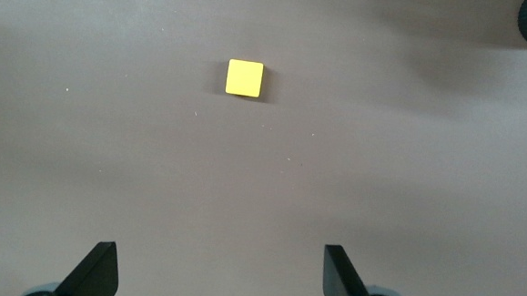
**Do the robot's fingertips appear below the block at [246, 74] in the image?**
Yes.

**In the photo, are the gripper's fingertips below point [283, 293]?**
No.

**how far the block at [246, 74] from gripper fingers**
Measured at the fingertips, my distance to the block at [246, 74] is 374 mm.

